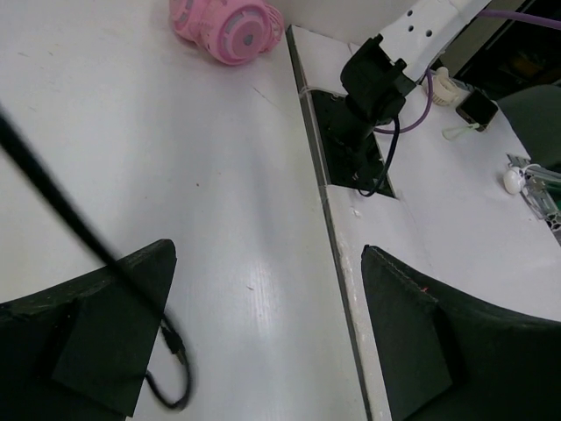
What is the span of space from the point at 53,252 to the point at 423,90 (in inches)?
29.78

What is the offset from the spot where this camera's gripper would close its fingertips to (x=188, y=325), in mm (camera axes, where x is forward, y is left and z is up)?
(160, 77, -84)

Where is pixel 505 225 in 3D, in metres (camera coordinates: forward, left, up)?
(0.605, -0.399, -0.022)

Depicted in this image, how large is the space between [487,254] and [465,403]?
1.819ft

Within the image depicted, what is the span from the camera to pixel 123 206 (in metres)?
0.35

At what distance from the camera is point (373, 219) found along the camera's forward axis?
47.3 cm

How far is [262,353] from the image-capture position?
0.32 m

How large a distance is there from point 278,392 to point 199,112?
0.35m

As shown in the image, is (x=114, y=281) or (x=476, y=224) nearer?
(x=114, y=281)

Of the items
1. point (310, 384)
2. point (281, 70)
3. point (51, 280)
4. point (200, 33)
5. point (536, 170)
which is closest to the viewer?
point (51, 280)

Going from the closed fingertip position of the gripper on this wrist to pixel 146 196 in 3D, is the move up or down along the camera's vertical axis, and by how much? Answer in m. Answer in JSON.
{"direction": "up", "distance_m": 0.034}

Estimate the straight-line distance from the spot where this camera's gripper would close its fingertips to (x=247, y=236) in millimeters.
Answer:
238

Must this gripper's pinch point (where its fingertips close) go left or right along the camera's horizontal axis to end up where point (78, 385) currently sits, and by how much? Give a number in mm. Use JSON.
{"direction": "left", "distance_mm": 42}

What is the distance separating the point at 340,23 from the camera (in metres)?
0.69

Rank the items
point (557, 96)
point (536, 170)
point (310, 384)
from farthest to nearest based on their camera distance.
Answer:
point (557, 96)
point (536, 170)
point (310, 384)

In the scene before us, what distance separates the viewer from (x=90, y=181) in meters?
0.35

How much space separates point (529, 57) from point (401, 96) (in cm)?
401.5

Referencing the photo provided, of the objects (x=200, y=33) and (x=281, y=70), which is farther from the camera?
(x=281, y=70)

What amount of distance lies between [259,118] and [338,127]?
119 mm

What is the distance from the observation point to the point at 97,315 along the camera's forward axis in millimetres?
89

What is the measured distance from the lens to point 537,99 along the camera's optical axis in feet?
4.14

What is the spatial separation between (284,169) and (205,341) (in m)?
0.24

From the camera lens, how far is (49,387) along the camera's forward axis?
0.237ft

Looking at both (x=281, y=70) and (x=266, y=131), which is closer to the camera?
(x=266, y=131)

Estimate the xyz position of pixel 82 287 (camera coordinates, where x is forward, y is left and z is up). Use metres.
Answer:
(0.092, 0.053, -0.020)

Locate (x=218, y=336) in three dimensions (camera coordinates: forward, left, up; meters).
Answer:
(0.315, 0.057, -0.112)

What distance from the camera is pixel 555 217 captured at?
67.2 centimetres
